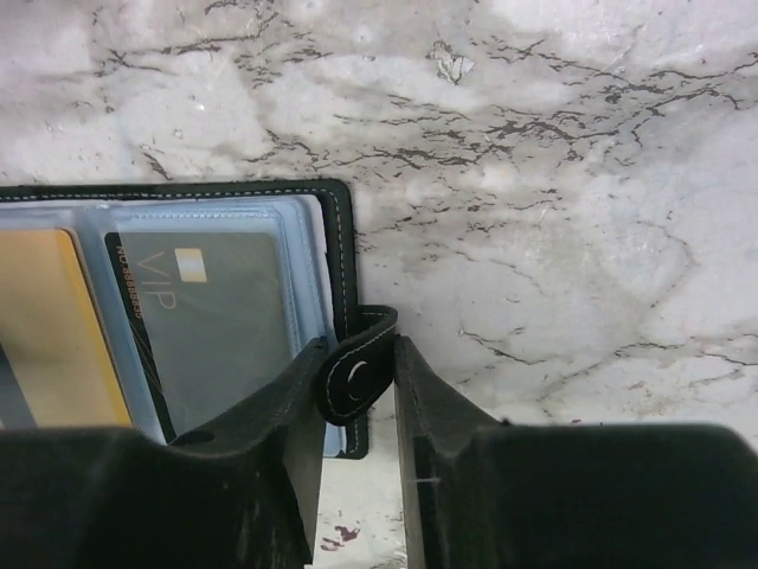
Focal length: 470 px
Q: How far does the hand need to go straight ahead to be even with the dark card seen at (201,293) (m)?
A: 0.010 meters.
Q: whats the distance to the orange-yellow credit card seen at (59,382) from the gripper fingers
(Unit: m)
A: 0.108 meters.
Q: I'm aiming for the dark card seen at (201,293): left or right from here?
A: Left.
